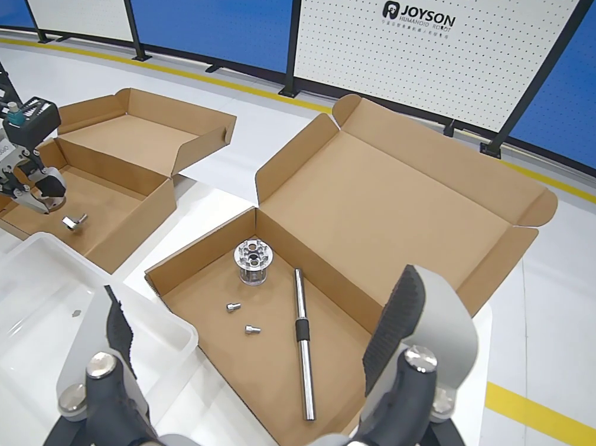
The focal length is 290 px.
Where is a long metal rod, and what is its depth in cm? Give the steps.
Position in the image: (303, 327)
Edges: (297, 269), (309, 420)
Span in the image = √((309 - 297)² + (420 - 269)²) = 151 px
True span ≈ 20.3 cm
Depth = focal length × true span / span in the image = 290 × 20.3 / 151 = 39.0 cm
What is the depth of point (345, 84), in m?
1.58
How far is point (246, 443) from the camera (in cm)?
34.4
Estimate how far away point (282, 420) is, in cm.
35.5
